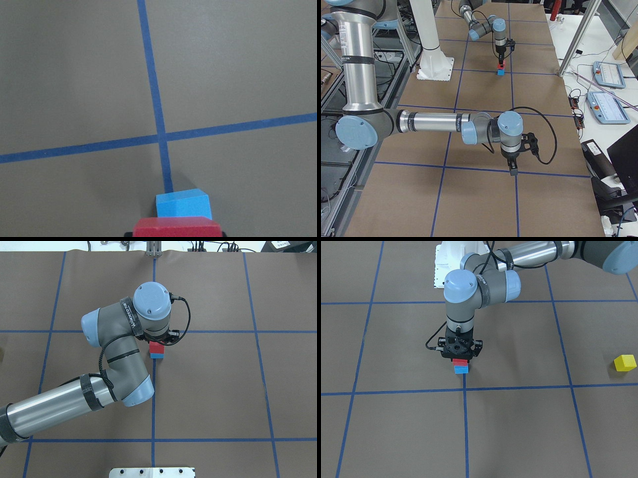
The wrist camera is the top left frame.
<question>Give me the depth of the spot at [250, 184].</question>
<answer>Looks like 25.0 cm.</answer>
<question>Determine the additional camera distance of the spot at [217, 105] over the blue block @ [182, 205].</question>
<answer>Depth difference is 6.3 cm.</answer>
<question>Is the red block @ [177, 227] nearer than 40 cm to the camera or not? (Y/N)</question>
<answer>Y.</answer>
